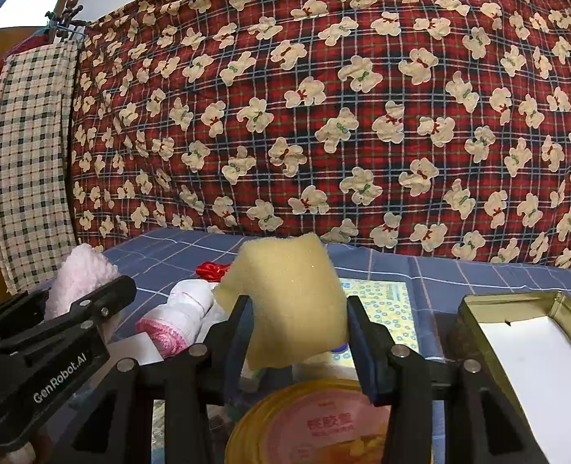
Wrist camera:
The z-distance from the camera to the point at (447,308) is 271 millimeters.
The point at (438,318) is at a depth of 255 millimeters.
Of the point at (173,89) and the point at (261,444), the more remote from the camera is the point at (173,89).
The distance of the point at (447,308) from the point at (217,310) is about 283 millimeters.
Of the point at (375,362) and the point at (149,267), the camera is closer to the point at (375,362).
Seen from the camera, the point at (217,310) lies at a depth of 225 millimeters.
